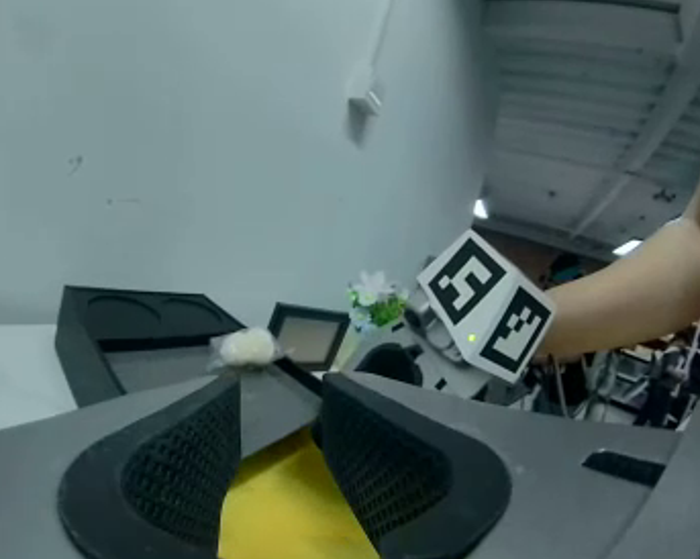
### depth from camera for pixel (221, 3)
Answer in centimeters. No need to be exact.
Roughly 31 centimeters.

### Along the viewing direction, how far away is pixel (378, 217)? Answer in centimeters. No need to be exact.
About 98 centimeters.

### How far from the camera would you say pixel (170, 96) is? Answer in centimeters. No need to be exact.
About 32 centimeters from the camera.

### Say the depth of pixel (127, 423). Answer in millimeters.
Approximately 62 millimeters.

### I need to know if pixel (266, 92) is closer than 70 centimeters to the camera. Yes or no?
yes

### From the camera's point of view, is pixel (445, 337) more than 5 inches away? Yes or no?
yes

